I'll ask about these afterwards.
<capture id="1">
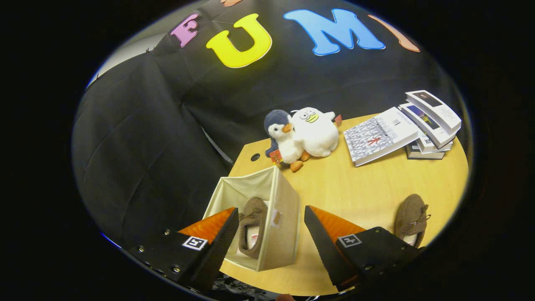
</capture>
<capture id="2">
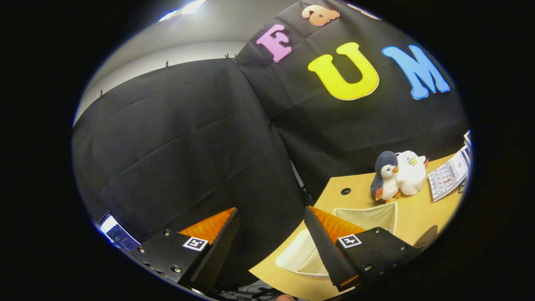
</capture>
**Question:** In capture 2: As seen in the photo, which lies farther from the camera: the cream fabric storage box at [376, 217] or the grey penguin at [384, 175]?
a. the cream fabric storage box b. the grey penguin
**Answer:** b

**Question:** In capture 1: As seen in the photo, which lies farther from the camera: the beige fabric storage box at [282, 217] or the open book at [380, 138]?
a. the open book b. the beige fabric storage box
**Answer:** a

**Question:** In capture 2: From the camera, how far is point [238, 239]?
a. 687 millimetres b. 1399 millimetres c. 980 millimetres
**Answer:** a

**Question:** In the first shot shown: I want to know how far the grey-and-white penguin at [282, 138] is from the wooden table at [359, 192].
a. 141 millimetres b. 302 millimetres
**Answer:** b

